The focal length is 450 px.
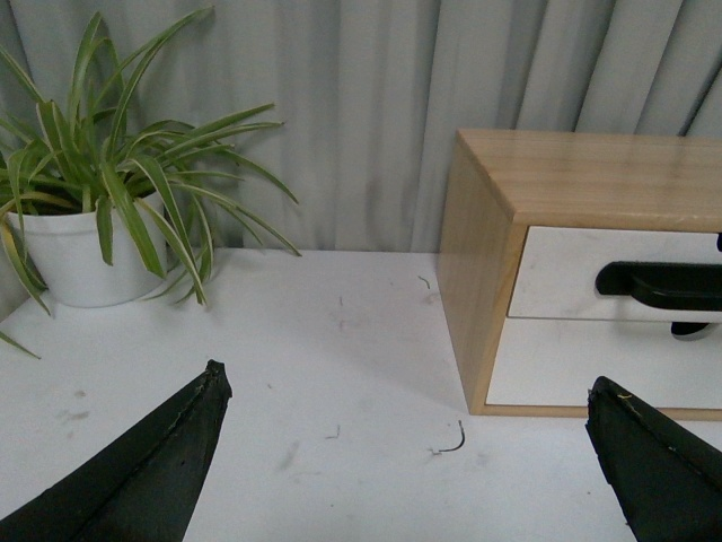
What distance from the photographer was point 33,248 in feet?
1.635

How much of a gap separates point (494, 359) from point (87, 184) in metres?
0.478

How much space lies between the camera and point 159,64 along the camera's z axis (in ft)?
1.843

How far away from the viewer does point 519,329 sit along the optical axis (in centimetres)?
36.8

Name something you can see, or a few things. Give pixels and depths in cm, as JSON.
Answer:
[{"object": "potted plant", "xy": [113, 182], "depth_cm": 45.7}]

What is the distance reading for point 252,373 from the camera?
473mm

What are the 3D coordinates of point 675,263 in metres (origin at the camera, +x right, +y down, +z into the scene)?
(0.234, -0.010, 0.332)

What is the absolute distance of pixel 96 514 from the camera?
2.39 inches

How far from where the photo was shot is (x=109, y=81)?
1.778 ft

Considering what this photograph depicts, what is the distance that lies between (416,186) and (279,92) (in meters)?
0.226

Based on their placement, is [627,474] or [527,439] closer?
[627,474]

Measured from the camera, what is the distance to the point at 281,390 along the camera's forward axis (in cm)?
45.4

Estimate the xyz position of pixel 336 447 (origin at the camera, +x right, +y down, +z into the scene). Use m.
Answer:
(-0.021, 0.150, 0.396)

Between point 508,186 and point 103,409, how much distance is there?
1.368 feet

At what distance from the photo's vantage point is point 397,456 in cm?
39.0

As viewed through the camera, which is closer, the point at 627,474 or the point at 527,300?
the point at 627,474

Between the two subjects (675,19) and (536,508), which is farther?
(675,19)

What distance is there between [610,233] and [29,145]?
57.6cm
